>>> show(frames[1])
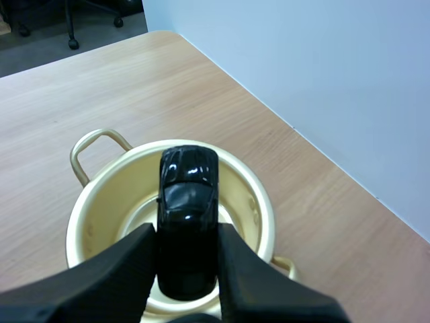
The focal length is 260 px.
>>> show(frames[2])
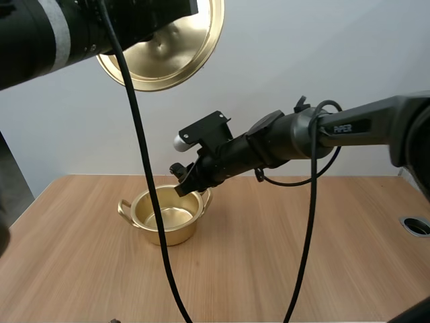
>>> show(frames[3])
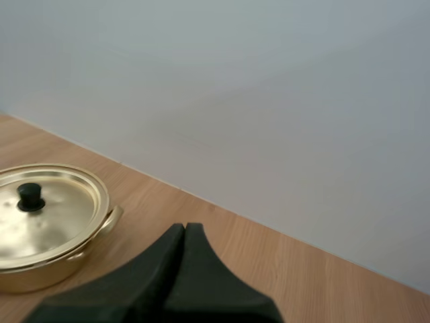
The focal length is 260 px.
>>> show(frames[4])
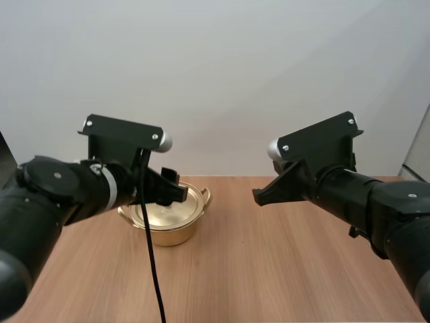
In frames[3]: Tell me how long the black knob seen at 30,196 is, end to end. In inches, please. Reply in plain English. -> About 1.3 inches, I think.
